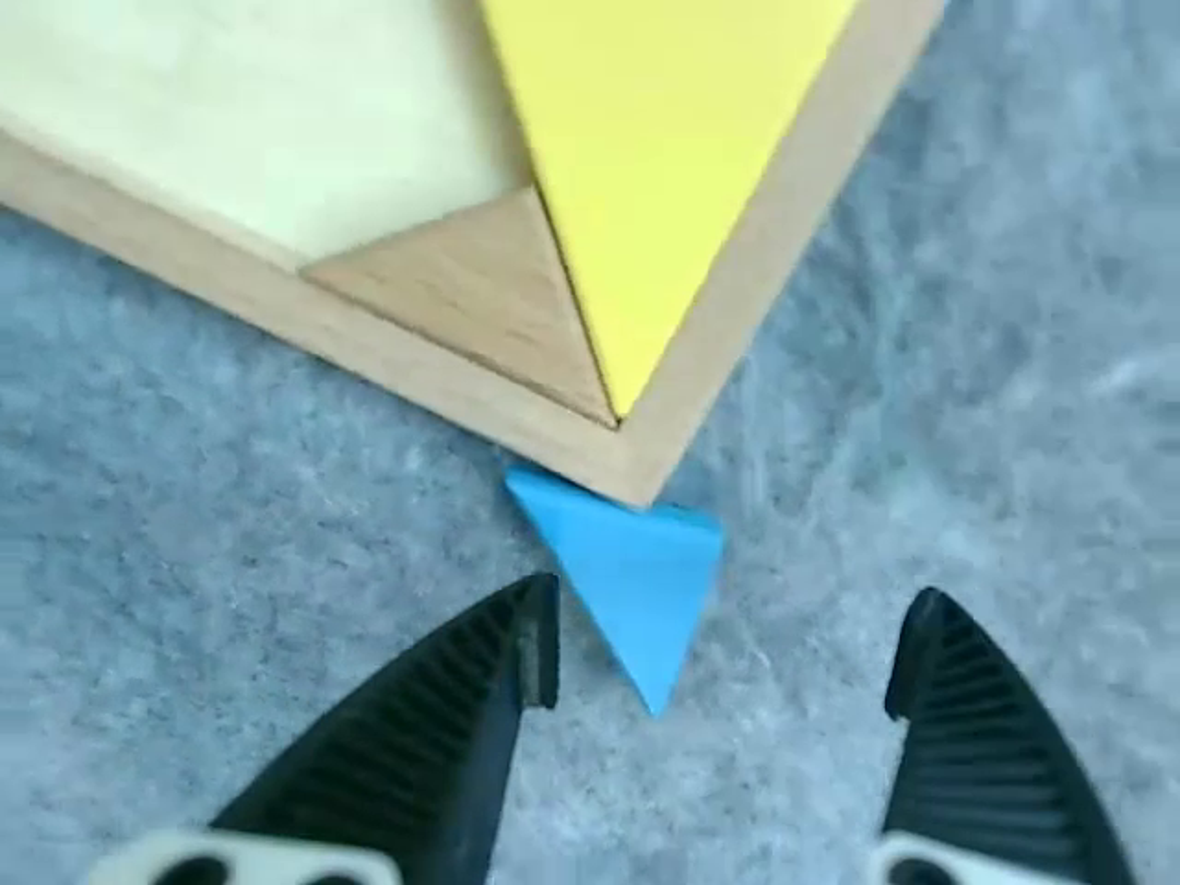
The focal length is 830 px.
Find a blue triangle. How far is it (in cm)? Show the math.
Pixel: (640, 566)
Endpoints: (579, 595), (703, 516)
Size in the image = sqrt((703 - 579)**2 + (595 - 516)**2) = 147 px
Real size ~ 2.3 cm
Depth = focal length * real size / size in the image = 830 * 2.3 / 147 = 13.0 cm
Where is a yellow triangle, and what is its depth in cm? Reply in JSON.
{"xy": [657, 106], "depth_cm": 10.2}
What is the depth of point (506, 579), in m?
0.136
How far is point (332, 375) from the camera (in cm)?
12.3
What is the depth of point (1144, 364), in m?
0.121
